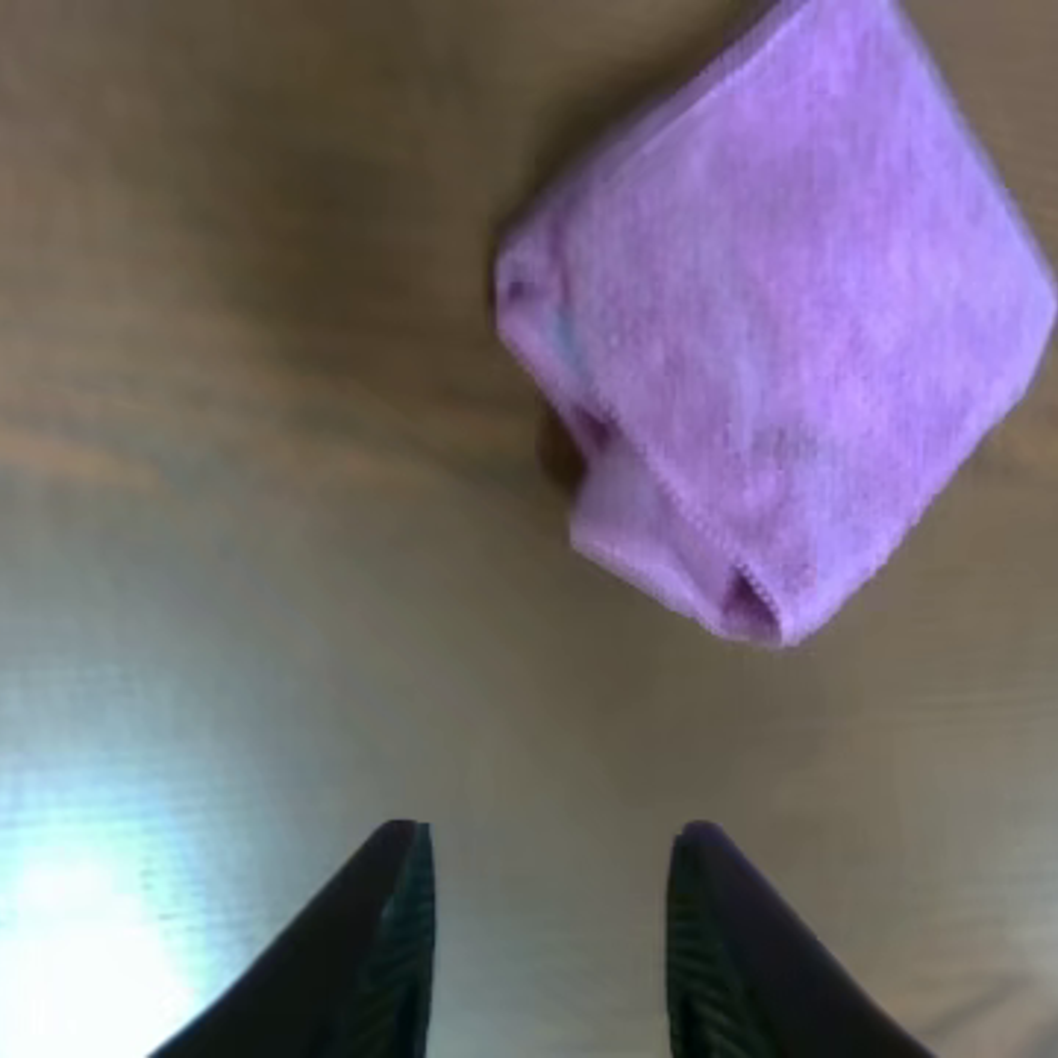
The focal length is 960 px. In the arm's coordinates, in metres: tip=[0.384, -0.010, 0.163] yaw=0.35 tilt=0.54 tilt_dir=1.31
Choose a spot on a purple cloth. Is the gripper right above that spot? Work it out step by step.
Purple cloth: at (780, 292)
Spot straight below the gripper: (333, 638)
Offset right in the image ≈ 0.109 m
Offset up in the image ≈ 0.092 m
Image right, in the arm's axes = (cos(yaw), sin(yaw)) = (cos(0.35), sin(0.35)) = (0.939, 0.343)
Image up, in the arm's axes = (-sin(yaw), cos(yaw)) = (-0.343, 0.939)
Move = offset right × image right + offset up × image up = 0.109 × (0.939, 0.343) + 0.092 × (-0.343, 0.939) = (0.071, 0.124) m
Target = tip + move = (0.384, -0.010) + (0.071, 0.124) = (0.455, 0.114) m
Length of the move = √(0.071² + 0.124²) = 0.143 m
Lined up (within 0.02 m)? 0.143 ≥ 0.02, so no
